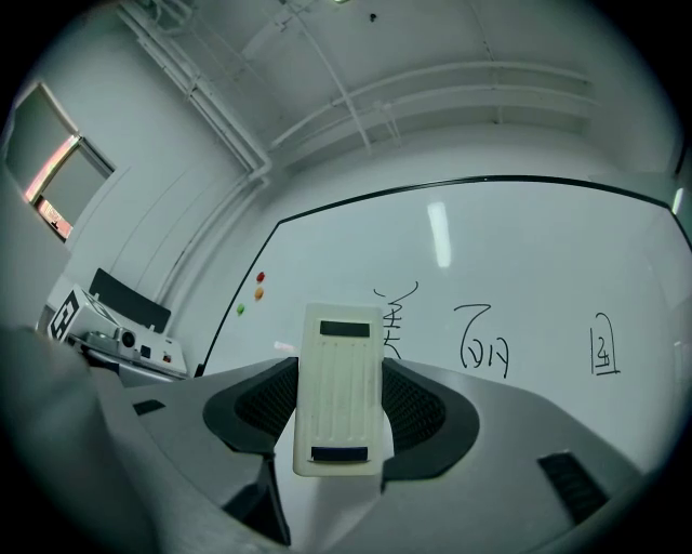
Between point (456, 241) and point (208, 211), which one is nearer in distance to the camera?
point (456, 241)

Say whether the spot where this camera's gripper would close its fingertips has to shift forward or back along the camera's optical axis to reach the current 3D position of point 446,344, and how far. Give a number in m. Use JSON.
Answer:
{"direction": "forward", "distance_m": 0.044}

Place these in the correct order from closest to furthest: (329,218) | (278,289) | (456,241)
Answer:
(456,241), (278,289), (329,218)

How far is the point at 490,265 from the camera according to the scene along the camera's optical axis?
0.162 metres

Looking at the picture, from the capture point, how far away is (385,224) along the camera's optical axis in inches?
11.43

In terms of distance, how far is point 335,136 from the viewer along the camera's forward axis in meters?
1.519

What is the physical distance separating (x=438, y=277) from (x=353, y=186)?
118.3 cm

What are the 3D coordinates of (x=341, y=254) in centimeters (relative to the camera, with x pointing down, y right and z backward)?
(-4.1, -0.6, -30.7)

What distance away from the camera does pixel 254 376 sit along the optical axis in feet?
0.201

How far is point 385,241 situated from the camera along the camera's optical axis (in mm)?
269

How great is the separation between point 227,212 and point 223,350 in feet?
5.787

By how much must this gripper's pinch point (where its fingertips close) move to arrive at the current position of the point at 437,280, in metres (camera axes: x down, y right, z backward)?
(-0.048, 0.125, -0.085)

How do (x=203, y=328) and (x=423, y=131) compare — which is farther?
(x=423, y=131)

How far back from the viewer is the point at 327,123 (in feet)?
4.635

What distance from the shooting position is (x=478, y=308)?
0.491 ft

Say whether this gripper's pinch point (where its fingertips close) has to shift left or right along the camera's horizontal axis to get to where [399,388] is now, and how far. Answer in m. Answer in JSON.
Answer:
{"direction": "right", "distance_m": 0.034}

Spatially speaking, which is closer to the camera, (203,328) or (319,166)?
(203,328)

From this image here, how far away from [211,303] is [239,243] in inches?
29.34

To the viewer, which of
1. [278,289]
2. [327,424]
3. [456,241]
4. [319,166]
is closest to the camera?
[327,424]

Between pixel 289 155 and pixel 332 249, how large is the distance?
2.302 metres

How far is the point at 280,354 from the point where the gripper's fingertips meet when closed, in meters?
0.198

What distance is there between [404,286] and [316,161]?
2.442 m

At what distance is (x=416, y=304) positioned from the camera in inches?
7.49

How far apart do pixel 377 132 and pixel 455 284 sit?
6.987 feet

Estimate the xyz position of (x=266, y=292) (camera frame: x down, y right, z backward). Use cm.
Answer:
(3.9, -19.0, -37.8)

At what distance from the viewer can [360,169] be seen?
128.7cm

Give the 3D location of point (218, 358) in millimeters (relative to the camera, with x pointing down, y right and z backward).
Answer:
(220, -335, -349)
